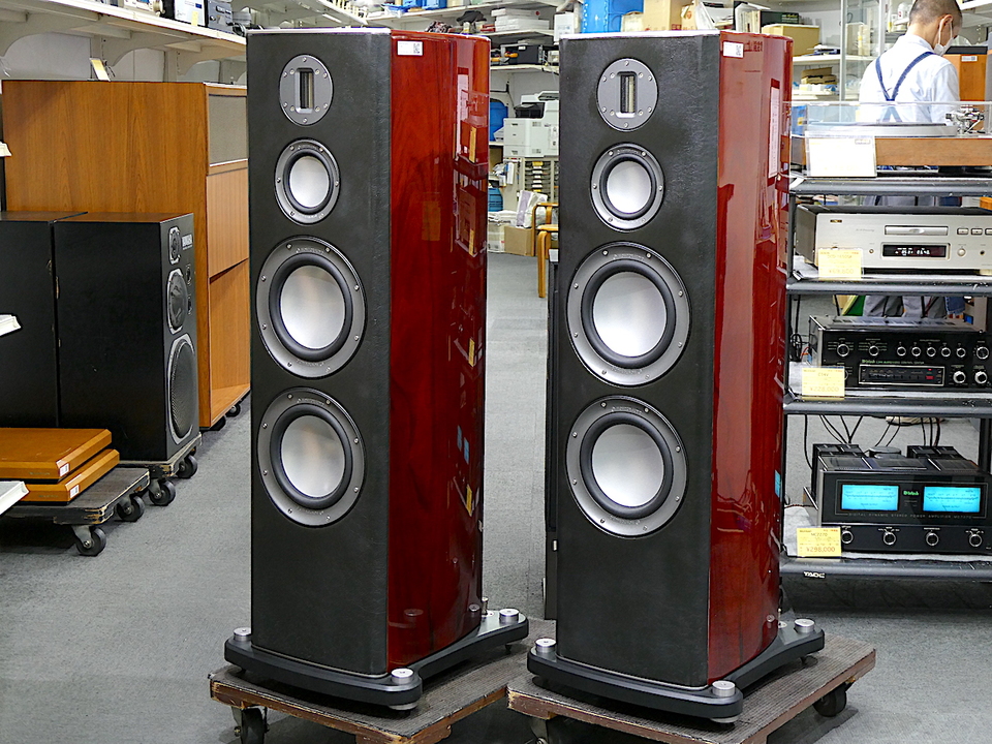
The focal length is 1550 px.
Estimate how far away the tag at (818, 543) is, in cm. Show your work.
Opposite edges: (796, 542), (841, 542)
Actual size: about 10.4 cm
Size in pixels = 841 - 796 = 45 px
Distance from the camera = focal length * actual size / size in pixels = 1550 * 10.4 / 45 = 358.2 cm
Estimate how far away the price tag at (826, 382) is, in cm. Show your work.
Opposite edges: (801, 382), (845, 382)
Actual size: about 10.0 cm
Size in pixels = 845 - 801 = 44 px
Distance from the camera = focal length * actual size / size in pixels = 1550 * 10.0 / 44 = 352.3 cm
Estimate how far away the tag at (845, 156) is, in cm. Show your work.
Opposite edges: (805, 157), (875, 156)
Actual size: about 15.7 cm
Size in pixels = sqrt((875 - 805)^2 + (157 - 156)^2) = 70 px
Distance from the camera = focal length * actual size / size in pixels = 1550 * 15.7 / 70 = 347.6 cm
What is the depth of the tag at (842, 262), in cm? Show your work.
Opposite edges: (817, 264), (862, 264)
Actual size: about 10.3 cm
Size in pixels = 862 - 817 = 45 px
Distance from the camera = focal length * actual size / size in pixels = 1550 * 10.3 / 45 = 354.8 cm
